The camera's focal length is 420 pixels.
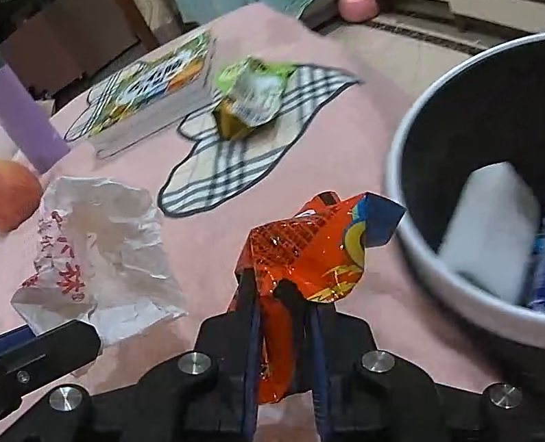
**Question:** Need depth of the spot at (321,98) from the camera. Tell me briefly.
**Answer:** 12.7 inches, roughly.

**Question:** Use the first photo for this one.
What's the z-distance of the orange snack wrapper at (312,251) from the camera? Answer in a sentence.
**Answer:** The orange snack wrapper at (312,251) sits about 4.4 inches away.

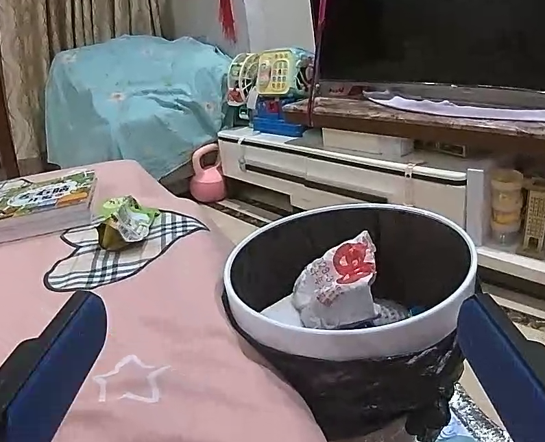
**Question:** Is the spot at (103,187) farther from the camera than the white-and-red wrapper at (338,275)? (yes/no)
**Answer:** Yes.

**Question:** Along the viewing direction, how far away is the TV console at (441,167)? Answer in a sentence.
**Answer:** The TV console at (441,167) sits about 42.5 inches away.

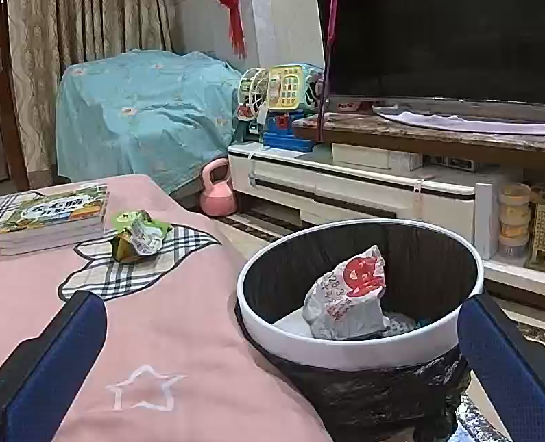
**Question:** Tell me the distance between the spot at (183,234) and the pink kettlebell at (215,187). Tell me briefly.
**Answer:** Estimated: 56.2 inches.

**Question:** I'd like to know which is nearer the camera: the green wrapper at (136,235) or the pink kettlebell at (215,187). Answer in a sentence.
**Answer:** Pretty sure it's the green wrapper.

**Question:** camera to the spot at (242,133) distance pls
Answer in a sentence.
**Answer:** The spot at (242,133) sits about 75.2 inches away.

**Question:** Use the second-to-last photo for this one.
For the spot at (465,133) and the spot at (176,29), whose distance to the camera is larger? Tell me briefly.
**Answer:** The spot at (176,29), I'd say.

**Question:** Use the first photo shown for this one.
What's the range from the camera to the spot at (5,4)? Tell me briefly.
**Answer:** 109.9 inches.

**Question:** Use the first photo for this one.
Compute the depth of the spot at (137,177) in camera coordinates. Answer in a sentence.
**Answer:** The camera is 15.4 inches from the spot at (137,177).

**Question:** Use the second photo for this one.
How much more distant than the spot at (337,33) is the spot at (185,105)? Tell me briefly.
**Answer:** 16.6 inches more distance.

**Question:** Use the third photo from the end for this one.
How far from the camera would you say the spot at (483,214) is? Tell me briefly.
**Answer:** Looks like 8.6 inches.

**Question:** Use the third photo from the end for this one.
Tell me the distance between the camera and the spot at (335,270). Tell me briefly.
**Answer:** Around 4.3 inches.

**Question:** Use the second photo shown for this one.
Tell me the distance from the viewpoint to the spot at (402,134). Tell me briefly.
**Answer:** Estimated at 44.3 inches.

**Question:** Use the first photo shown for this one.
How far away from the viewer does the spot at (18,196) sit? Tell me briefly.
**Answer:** 18.0 inches.

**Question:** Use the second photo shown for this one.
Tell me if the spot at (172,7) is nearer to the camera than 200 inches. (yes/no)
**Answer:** Yes.

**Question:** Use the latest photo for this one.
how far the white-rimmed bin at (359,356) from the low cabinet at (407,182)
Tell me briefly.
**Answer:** Estimated: 39.0 inches.

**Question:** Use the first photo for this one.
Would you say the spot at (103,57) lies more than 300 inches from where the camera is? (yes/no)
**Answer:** No.

